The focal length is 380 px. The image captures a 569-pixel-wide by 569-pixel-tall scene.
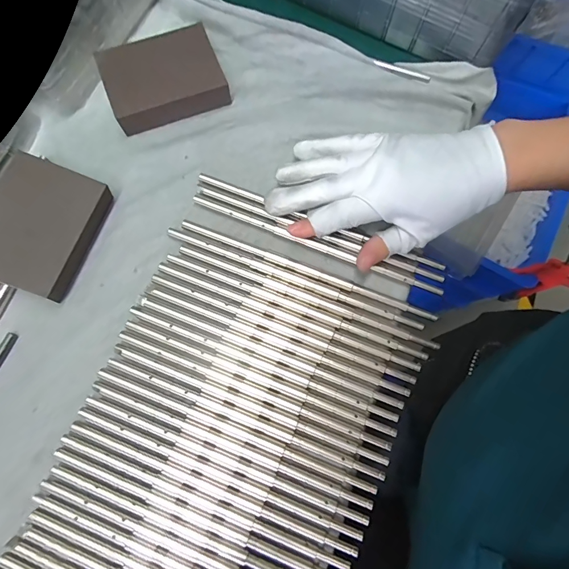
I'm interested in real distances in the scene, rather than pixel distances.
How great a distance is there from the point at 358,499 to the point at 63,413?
0.219 m

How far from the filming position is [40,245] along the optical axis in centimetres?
28.2

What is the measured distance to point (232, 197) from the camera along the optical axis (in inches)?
12.37

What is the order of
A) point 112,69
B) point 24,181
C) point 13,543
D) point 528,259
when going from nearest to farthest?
point 13,543
point 24,181
point 112,69
point 528,259

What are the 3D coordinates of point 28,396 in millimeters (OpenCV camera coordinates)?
(-188, 82, 276)

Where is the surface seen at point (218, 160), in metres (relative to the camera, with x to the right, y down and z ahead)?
(-0.057, -0.106, 0.324)

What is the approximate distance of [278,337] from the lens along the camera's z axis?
286 mm

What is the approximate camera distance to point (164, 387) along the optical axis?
277 mm

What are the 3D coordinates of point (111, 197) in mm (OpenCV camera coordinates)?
(-142, -71, 308)

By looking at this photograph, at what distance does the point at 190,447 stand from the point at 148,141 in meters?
0.253

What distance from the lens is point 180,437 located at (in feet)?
0.880

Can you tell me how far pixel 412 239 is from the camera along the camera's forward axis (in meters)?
0.279

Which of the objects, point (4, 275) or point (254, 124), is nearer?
point (4, 275)

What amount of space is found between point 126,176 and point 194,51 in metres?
0.123

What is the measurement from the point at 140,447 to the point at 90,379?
2.43 inches

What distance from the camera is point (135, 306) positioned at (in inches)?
11.45

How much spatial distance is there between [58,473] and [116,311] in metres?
0.117

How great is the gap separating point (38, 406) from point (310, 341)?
204mm

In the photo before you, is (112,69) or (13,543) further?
(112,69)

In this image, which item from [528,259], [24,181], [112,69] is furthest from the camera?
[528,259]

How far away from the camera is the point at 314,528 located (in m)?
0.256

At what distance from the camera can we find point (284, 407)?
0.899 ft
